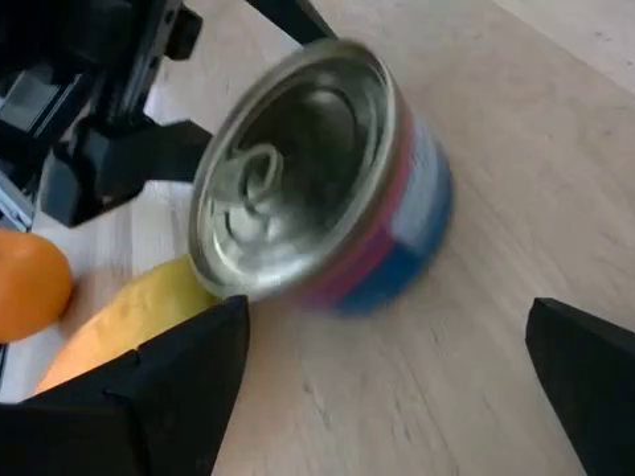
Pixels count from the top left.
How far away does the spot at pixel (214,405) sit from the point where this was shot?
Approx. 3.4 inches.
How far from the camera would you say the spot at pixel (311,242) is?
Approx. 4.6 inches.
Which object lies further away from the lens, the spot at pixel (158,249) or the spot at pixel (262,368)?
The spot at pixel (158,249).
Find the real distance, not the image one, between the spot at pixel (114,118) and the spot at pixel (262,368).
Approx. 4.7 inches.
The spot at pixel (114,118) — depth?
Approx. 7.3 inches.
